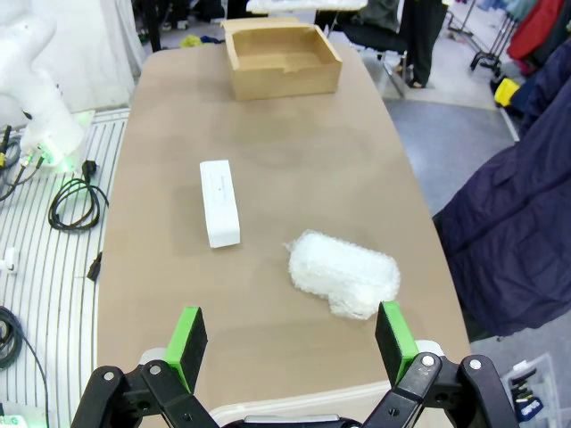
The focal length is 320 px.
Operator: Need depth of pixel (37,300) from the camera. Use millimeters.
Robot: 557
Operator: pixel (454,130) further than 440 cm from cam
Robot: No
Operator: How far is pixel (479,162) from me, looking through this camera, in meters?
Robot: 1.942
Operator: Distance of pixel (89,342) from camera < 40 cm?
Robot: No
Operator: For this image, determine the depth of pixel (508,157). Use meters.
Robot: 0.525
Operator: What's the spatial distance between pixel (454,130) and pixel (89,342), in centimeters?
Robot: 240.0
